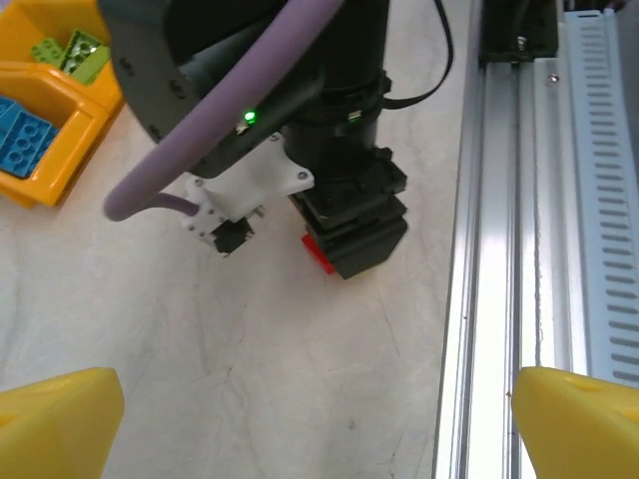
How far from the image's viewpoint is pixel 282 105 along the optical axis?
14.5 centimetres

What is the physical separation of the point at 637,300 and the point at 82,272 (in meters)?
0.447

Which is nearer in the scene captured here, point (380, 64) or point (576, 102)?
point (380, 64)

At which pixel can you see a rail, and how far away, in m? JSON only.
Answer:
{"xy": [500, 250], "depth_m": 0.297}

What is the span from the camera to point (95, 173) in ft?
1.382

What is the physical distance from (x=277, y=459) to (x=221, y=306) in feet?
0.398

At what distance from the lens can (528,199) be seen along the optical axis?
0.312 m

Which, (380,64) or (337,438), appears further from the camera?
(337,438)

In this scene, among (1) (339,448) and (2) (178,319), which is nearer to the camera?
(1) (339,448)

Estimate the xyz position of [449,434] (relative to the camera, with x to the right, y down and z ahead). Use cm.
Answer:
(8.7, 12.4, 24.8)

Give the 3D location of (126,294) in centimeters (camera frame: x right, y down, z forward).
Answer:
(-16.5, 4.8, 34.3)

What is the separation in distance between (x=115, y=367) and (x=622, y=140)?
453mm

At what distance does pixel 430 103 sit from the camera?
1.232 ft

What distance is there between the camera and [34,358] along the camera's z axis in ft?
1.089

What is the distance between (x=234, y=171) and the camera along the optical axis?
219mm

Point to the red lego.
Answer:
(318,251)

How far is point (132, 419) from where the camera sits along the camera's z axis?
0.292m

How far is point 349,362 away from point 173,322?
0.149 metres

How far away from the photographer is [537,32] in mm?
378
